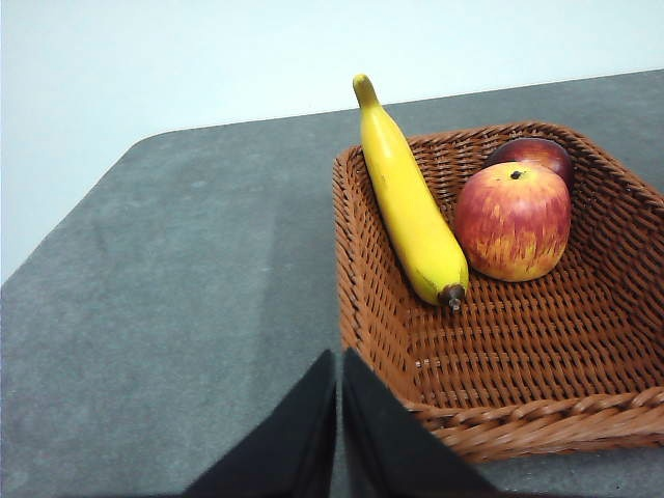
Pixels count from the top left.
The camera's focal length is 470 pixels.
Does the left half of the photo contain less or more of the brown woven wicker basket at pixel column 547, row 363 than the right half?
less
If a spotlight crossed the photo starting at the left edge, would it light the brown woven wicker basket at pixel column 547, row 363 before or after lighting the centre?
after
